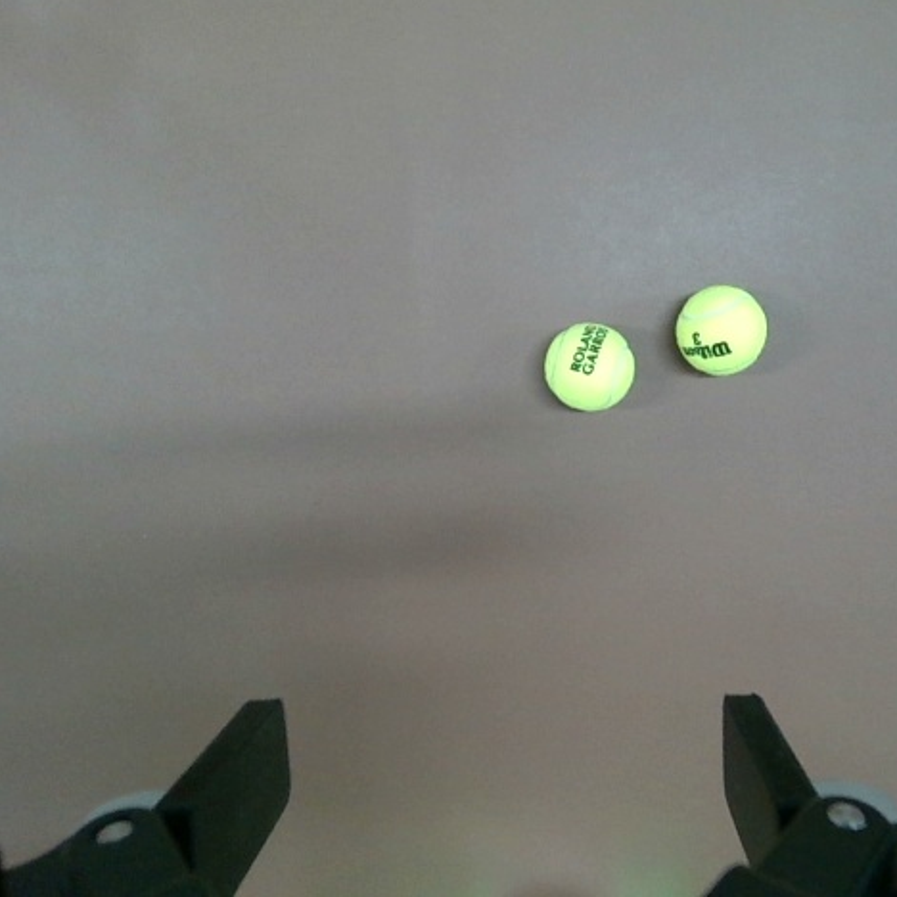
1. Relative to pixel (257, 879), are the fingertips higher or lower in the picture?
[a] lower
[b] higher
[b] higher
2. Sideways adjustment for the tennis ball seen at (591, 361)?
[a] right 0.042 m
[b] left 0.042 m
[a] right 0.042 m
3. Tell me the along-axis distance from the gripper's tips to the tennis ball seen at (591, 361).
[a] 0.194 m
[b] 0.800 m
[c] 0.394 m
[c] 0.394 m
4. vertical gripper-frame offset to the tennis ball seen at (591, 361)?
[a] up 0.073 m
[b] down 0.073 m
[a] up 0.073 m
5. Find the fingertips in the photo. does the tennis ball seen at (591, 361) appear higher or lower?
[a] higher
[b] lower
[a] higher
